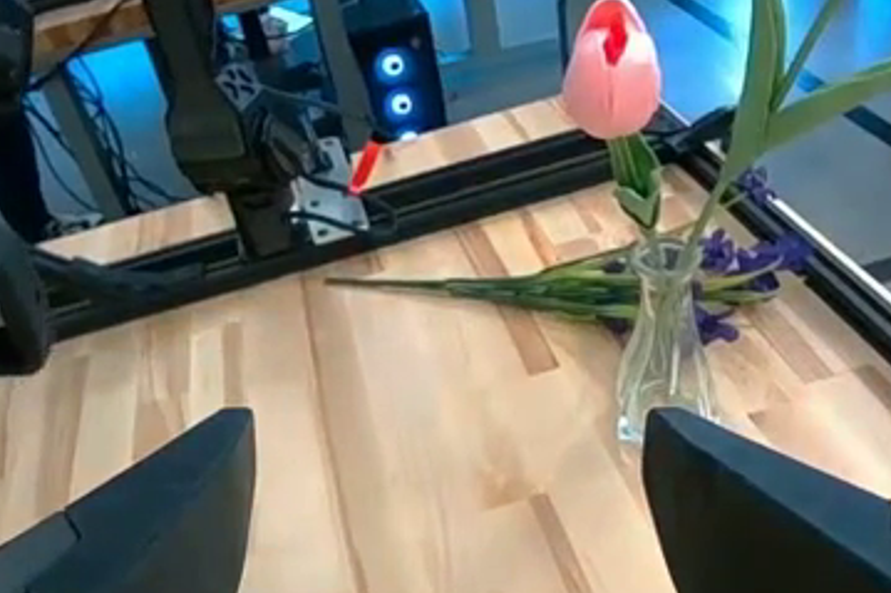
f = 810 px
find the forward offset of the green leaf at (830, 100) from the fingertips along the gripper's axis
9.0 inches
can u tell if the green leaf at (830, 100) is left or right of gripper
right
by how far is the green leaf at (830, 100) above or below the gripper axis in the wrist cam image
up: 0.9 inches
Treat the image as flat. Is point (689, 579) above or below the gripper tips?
below
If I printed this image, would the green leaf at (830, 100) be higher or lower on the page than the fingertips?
higher
